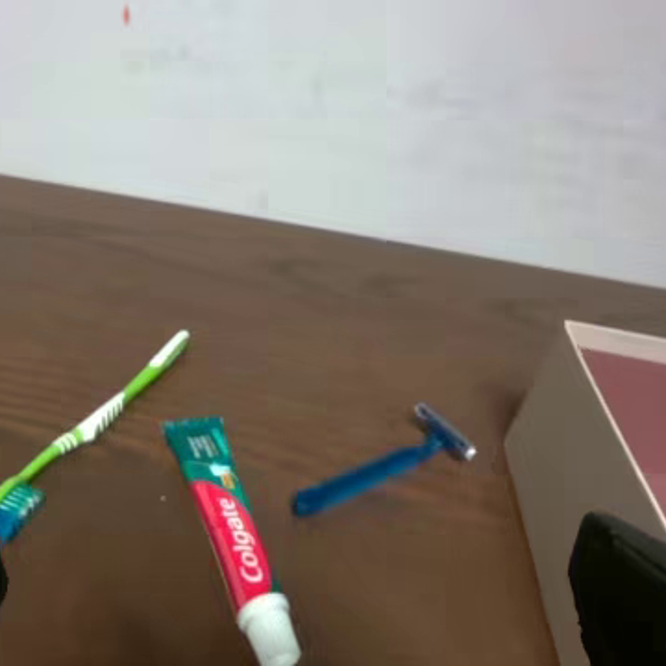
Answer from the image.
The forward offset of the blue plastic razor from the gripper's fingertips along the gripper's axis is nineteen centimetres.
For the fingers to line up with the green toothbrush, the hand should shift twelve centimetres to the left.
The toothpaste tube lies roughly twenty-three centimetres from the fingertips.
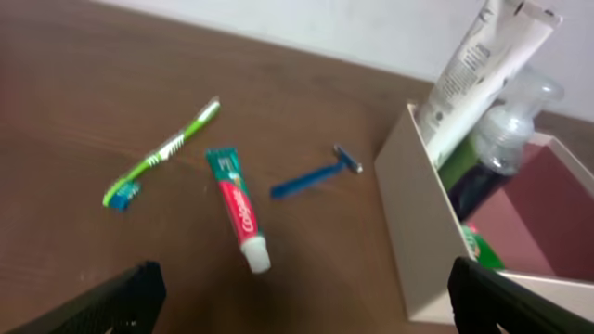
The forward offset of the toothpaste tube at <224, 159> from the gripper's fingertips along the gripper's axis is twenty-one centimetres.
For the fingers to line up with the toothpaste tube at <224, 159>, the hand should shift eight centimetres to the left.
The bottle at <484, 163> lies roughly twenty-five centimetres from the fingertips.
